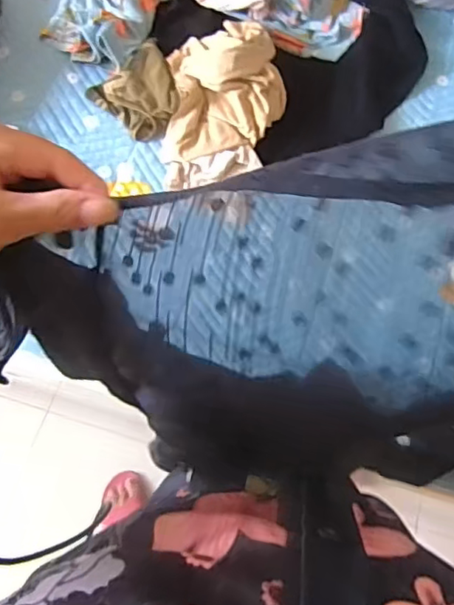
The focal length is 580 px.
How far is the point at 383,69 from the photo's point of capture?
3.131 feet

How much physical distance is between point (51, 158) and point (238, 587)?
8.30 inches

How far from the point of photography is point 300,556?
252 mm

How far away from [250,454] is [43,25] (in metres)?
0.833

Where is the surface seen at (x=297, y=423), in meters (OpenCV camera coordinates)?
(0.098, 0.158, 0.802)

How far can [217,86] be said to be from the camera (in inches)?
37.09

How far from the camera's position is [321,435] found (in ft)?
2.592

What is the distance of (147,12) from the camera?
1018 millimetres

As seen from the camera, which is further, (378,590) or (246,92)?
(246,92)

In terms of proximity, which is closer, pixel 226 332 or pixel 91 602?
pixel 91 602

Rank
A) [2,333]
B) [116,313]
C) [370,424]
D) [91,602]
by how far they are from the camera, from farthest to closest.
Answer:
[116,313]
[370,424]
[2,333]
[91,602]

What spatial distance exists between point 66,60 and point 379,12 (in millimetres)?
587

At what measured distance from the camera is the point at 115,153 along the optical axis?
965mm

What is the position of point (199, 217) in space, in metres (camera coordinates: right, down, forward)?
(-0.042, -0.144, 0.933)

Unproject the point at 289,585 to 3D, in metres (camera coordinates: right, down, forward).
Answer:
(0.025, 0.105, 0.234)

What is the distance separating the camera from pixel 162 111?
0.951 meters

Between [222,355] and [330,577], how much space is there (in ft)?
1.993

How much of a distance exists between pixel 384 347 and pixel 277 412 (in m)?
0.203

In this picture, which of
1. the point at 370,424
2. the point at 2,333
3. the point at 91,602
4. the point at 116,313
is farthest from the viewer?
the point at 116,313

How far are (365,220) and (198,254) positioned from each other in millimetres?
279

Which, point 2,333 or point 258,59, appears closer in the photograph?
point 2,333

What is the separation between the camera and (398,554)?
263 millimetres

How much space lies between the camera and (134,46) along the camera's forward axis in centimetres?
96.3
